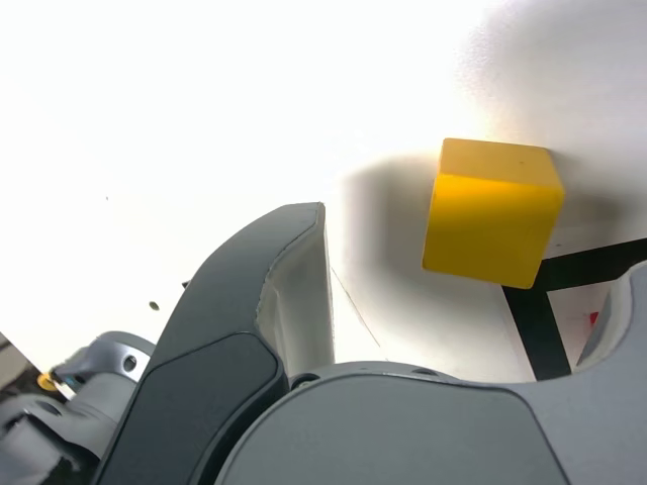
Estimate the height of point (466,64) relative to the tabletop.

Its height is 0.00 m.

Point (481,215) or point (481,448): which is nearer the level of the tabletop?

Point (481,215) is lower.

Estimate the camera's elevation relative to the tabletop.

It's 0.17 m up.

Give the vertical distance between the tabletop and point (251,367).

Its height is 0.13 m.

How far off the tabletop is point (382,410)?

Its height is 0.13 m.

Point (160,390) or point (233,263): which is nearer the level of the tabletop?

Point (233,263) is lower.

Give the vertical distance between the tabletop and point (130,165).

It's 0.00 m up.

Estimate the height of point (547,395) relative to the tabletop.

It's 0.13 m up.

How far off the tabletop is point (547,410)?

Its height is 0.13 m.

